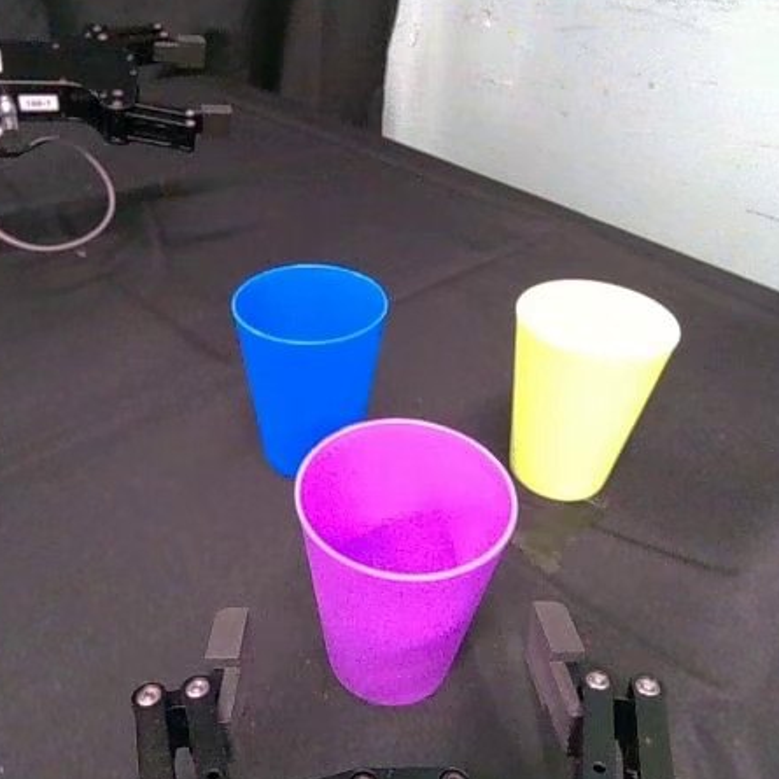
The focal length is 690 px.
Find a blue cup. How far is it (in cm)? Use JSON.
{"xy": [310, 319], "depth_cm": 31.8}
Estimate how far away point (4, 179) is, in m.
0.59
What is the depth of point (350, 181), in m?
0.61
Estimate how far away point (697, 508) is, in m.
0.31
